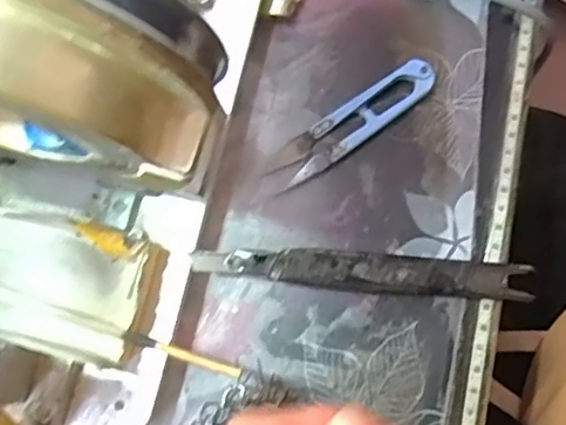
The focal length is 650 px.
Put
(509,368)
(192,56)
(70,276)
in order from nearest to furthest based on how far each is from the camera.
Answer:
1. (192,56)
2. (70,276)
3. (509,368)

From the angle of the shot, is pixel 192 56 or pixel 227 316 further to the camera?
pixel 227 316

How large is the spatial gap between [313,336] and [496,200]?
115 mm

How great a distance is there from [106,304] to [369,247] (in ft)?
0.418

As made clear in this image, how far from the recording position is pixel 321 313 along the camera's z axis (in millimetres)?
323

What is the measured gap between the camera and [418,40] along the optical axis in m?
0.344

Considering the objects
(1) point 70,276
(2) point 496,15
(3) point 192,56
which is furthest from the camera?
(2) point 496,15

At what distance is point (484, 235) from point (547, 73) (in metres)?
0.893

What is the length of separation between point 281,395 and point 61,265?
0.120 m

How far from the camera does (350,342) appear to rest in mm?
321

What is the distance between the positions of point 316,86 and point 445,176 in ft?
0.272

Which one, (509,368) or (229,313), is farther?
(509,368)

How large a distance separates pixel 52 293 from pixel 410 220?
0.174 metres

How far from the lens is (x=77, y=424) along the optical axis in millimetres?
303

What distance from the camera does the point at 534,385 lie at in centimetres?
42.3

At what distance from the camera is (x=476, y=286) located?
0.311 metres

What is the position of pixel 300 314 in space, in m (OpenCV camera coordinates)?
(0.009, 0.050, 0.324)

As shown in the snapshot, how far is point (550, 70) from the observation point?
1.096m

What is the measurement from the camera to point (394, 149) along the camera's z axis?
0.335m

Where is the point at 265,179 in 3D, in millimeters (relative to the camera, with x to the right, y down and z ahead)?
(-9, -17, 335)

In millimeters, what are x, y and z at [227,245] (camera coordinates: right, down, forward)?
(-27, 16, 332)

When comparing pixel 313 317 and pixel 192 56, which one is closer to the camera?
pixel 192 56

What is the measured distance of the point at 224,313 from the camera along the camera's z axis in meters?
0.327
